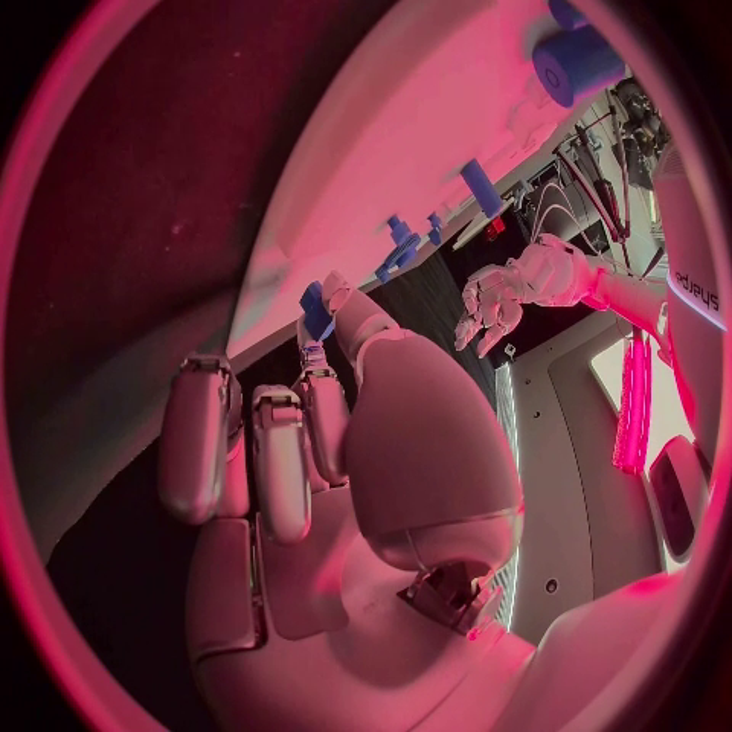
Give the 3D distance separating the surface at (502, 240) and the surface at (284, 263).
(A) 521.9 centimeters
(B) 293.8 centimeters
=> (B)
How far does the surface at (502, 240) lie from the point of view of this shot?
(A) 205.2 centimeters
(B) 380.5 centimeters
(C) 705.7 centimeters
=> (A)
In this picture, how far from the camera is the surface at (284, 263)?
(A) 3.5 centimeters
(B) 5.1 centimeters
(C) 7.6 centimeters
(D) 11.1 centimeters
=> (D)
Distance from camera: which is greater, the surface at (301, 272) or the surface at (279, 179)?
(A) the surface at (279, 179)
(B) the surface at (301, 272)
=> (B)
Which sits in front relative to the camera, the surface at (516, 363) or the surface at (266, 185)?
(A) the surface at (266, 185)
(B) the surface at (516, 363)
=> (A)
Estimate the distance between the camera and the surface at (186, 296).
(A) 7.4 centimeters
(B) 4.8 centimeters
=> (A)
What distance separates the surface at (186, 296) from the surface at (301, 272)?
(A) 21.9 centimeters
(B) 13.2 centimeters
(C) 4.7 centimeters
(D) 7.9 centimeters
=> (D)
